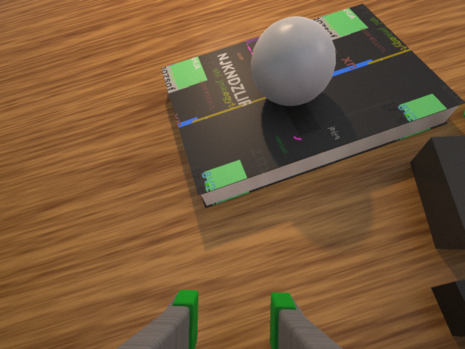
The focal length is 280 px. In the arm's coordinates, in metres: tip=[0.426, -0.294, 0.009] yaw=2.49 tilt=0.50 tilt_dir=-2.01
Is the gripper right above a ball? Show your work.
Ball: pixel (293, 61)
Where the gripper would land: (244, 320)
Error right in the picture ≈ 0.039 m
Error up in the picture ≈ 0.161 m
Picture right, in the arm's axes = (cos(yaw), sin(yaw)) = (cos(2.49), sin(2.49)) = (-0.795, 0.606)
Picture up, in the arm's axes = (-sin(yaw), cos(yaw)) = (-0.606, -0.795)
Move = error right · picture right + error up · picture up = 0.039 · (-0.795, 0.606) + 0.161 · (-0.606, -0.795) = (-0.129, -0.104) m
Target = tip + move = (0.426, -0.294) + (-0.129, -0.104) = (0.297, -0.398) m
Distance to move = √((-0.129)² + (-0.104)²) = 0.166 m
Lined up (within 0.02 m)? 0.166 ≥ 0.02, so no
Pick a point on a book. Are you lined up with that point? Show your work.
Book: pixel (313, 133)
Where the gripper would land: (244, 320)
Error right in the picture ≈ 0.059 m
Error up in the picture ≈ 0.139 m
Picture right, in the arm's axes = (cos(yaw), sin(yaw)) = (cos(2.49), sin(2.49)) = (-0.795, 0.606)
Picture up, in the arm's axes = (-sin(yaw), cos(yaw)) = (-0.606, -0.795)
Move = error right · picture right + error up · picture up = 0.059 · (-0.795, 0.606) + 0.139 · (-0.606, -0.795) = (-0.131, -0.075) m
Target = tip + move = (0.426, -0.294) + (-0.131, -0.075) = (0.295, -0.369) m
Distance to move = √((-0.131)² + (-0.075)²) = 0.151 m
Lined up (within 0.02 m)? 0.151 ≥ 0.02, so no
